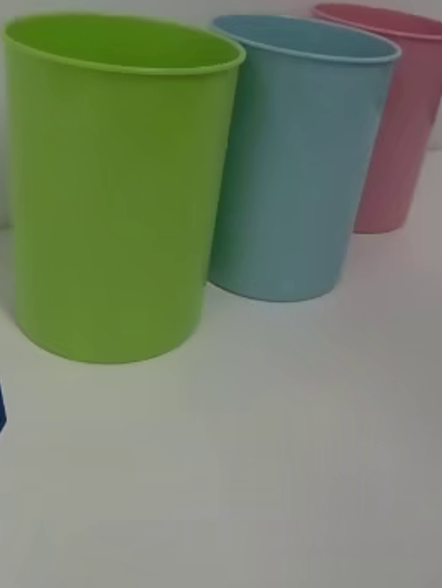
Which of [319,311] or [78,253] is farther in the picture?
[319,311]

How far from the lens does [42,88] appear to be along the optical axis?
367 mm

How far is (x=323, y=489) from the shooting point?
395 millimetres

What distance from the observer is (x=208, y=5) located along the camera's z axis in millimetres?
586

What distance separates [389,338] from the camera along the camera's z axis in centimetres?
52.8

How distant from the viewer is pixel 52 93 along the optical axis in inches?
14.42

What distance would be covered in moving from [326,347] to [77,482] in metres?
0.214

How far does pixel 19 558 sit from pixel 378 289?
0.371m

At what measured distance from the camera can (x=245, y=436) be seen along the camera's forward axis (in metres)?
0.423

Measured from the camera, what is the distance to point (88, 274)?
16.89 inches

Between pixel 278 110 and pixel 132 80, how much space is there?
0.473 ft

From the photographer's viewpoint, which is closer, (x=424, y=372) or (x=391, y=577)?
(x=391, y=577)

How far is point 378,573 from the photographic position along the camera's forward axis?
35.4 cm

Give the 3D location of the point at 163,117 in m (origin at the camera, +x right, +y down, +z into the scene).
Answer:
(-0.034, -0.104, 0.375)

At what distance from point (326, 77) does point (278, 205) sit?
107 mm

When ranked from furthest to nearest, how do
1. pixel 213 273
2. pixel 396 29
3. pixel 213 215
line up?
1. pixel 396 29
2. pixel 213 273
3. pixel 213 215

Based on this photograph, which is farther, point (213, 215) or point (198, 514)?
point (213, 215)

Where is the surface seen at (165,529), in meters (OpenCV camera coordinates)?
(-0.029, 0.121, 0.362)

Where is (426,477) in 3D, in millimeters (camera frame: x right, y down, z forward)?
(126, 111, 411)

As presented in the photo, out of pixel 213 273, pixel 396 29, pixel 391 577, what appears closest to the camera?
pixel 391 577

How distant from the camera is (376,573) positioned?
354 mm

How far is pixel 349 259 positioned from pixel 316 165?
6.53 inches

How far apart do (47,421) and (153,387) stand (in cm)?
7.2
